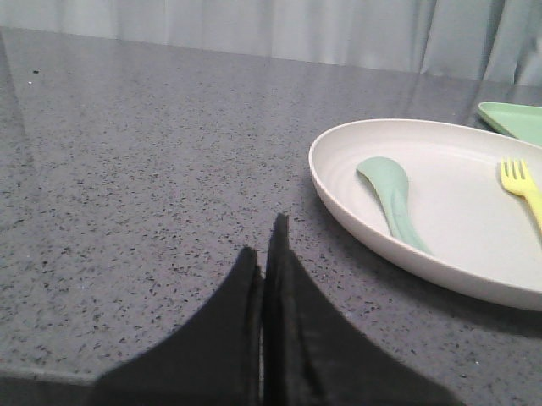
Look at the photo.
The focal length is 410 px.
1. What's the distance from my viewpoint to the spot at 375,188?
11.5 inches.
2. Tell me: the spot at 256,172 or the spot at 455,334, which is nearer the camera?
The spot at 455,334.
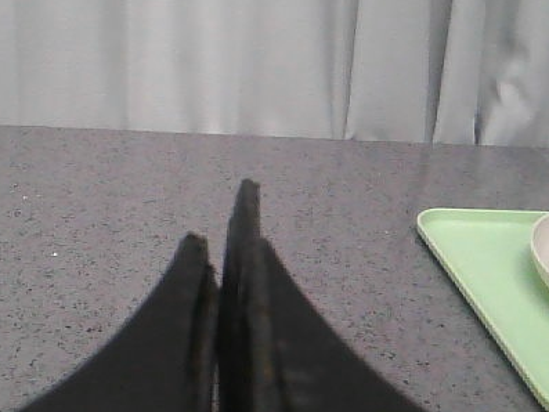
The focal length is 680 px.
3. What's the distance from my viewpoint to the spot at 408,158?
30.7 inches.
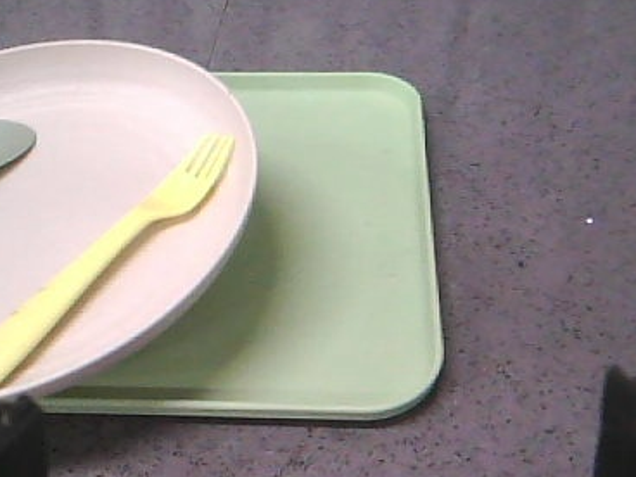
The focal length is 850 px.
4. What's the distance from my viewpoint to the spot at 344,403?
14.2 inches.
